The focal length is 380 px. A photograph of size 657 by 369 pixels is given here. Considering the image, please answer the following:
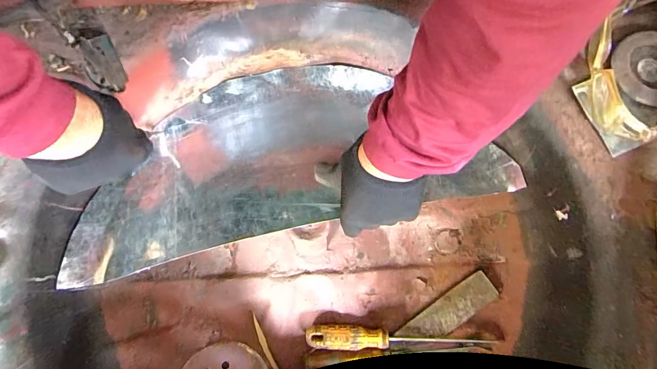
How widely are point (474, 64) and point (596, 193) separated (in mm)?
267

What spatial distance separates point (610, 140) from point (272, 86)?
43.3 cm

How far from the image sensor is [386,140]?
0.326 metres

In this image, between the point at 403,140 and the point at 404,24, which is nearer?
the point at 403,140

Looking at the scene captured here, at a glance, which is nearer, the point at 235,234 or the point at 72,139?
the point at 72,139

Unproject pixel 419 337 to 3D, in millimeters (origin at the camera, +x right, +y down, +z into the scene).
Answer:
(116, 196, 484)

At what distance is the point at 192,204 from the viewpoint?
0.487m

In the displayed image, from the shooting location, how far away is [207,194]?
1.605 feet

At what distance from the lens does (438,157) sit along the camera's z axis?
32.3cm

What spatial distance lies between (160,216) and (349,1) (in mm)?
361

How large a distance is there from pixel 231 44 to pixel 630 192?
506 millimetres

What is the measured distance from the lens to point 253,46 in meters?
0.543

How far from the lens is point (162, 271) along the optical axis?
1.750ft

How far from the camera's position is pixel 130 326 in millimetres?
502

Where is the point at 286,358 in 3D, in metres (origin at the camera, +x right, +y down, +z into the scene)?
(-0.054, 0.221, 0.481)

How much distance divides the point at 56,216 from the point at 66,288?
0.085m

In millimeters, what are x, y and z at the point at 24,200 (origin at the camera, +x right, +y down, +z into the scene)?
(-332, 17, 414)

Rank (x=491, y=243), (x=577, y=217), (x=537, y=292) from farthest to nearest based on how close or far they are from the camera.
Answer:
(x=491, y=243), (x=537, y=292), (x=577, y=217)

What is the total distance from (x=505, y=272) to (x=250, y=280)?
1.123 ft

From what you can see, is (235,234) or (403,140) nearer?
(403,140)

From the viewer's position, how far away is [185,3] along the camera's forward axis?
45.6 cm

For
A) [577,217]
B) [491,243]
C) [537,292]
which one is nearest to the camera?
[577,217]

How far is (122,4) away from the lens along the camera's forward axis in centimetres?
45.7
